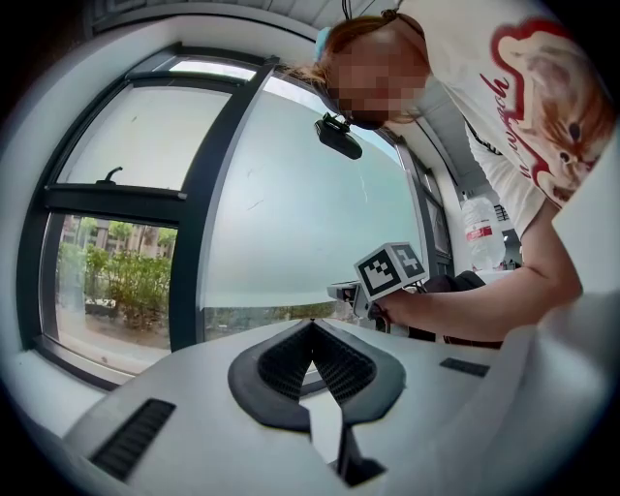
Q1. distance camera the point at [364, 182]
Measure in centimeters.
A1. 94.6 centimeters.

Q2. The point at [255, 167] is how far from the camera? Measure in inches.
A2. 23.4 inches.

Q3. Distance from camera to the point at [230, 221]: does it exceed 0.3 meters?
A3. Yes.

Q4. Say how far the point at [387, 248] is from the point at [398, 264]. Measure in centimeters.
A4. 2.8 centimeters.

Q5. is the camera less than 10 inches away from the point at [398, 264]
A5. Yes.

